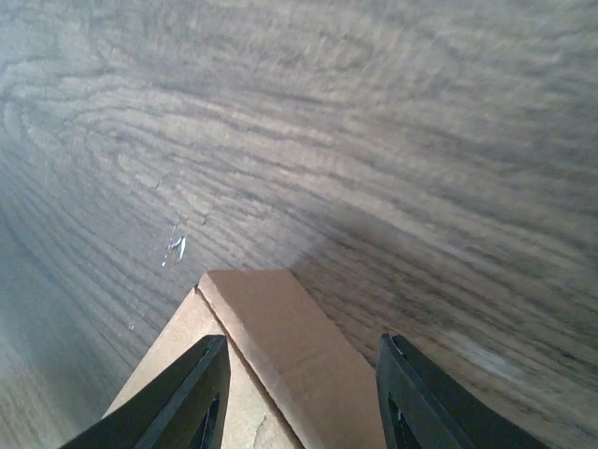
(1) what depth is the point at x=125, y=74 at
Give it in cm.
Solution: 23.5 cm.
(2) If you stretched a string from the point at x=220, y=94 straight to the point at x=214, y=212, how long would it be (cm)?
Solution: 6.2 cm.
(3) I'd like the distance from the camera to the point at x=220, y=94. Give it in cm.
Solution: 18.8 cm.
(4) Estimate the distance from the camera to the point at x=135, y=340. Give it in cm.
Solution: 21.4 cm.
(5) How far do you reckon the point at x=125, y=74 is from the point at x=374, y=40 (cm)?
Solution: 17.0 cm.
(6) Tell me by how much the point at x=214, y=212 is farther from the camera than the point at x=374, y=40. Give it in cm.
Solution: 4.1 cm.
